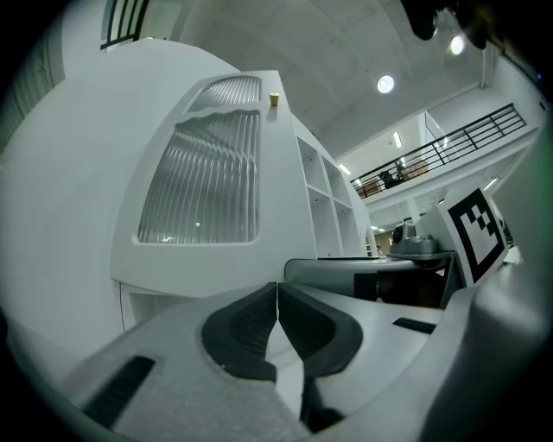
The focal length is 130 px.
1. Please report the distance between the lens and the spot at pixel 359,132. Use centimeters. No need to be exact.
349cm.
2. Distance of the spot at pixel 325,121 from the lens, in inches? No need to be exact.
149in.
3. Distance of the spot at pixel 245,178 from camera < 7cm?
No.
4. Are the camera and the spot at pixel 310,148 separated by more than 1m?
No.
